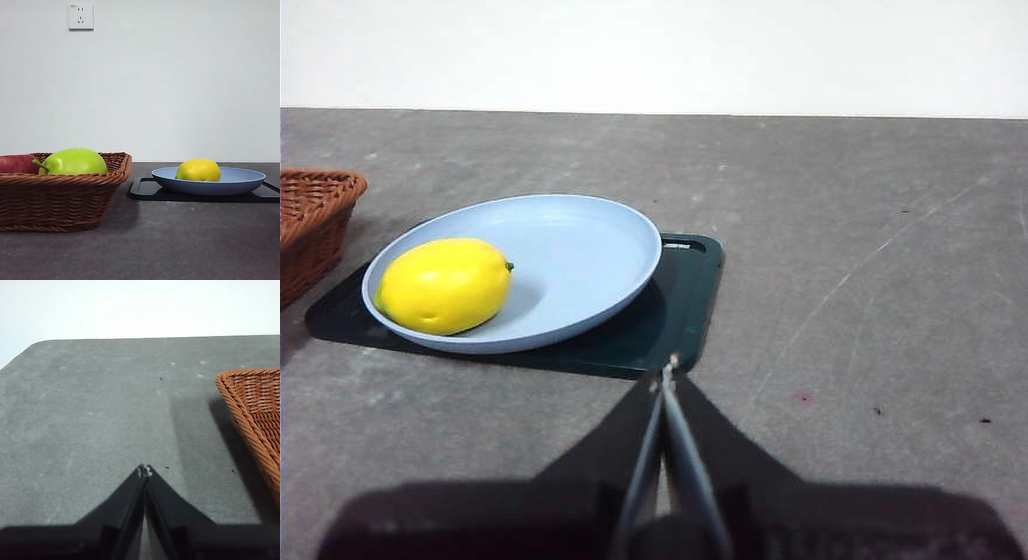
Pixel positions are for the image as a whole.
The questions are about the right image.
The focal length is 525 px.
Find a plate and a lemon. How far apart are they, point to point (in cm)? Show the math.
Plate: at (587, 251), depth ≈ 40.0 cm
Lemon: at (445, 286), depth ≈ 30.1 cm
Gap across the image ≈ 7.1 cm
Depth gap = 40.0 - 30.1 = 9.9 cm
Total distance = sqrt(gap across the image^2 + depth gap^2) = sqrt(7.1^2 + 9.9^2) = 12.2 cm
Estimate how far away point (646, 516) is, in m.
0.098
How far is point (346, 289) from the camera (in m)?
0.380
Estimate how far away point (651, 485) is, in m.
0.104
